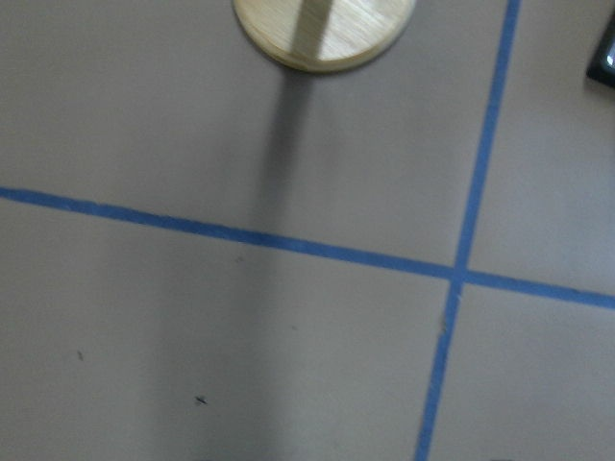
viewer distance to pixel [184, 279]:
0.324 m
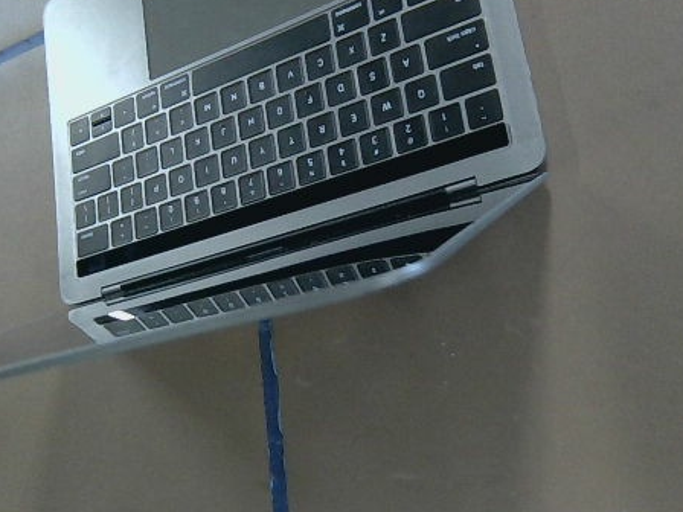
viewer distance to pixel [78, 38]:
0.472 m
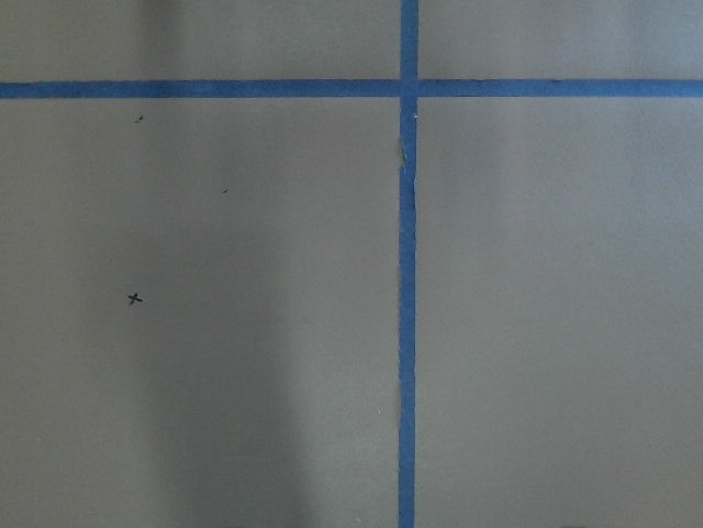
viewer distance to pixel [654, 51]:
0.302 m
